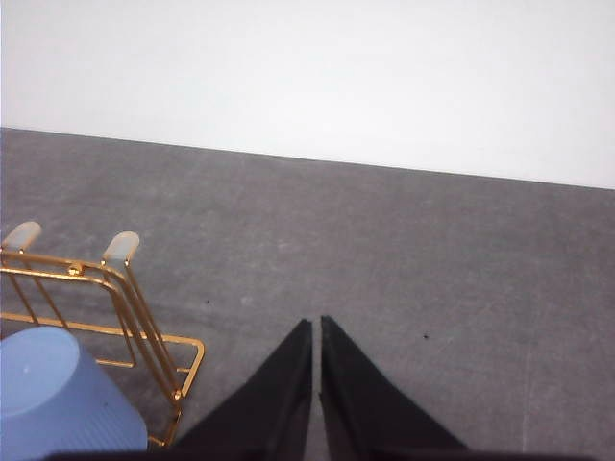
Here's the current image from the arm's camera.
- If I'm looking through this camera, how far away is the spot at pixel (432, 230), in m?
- It's about 0.539 meters away.
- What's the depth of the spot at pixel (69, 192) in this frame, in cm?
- Looks like 59.9 centimeters.
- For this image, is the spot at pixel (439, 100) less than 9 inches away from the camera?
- No
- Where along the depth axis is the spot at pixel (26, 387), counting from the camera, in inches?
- 8.9 inches or so.
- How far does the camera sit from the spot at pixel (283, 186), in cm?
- 60.5 centimeters.
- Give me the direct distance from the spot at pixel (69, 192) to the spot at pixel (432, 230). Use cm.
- Around 48.9 centimeters.
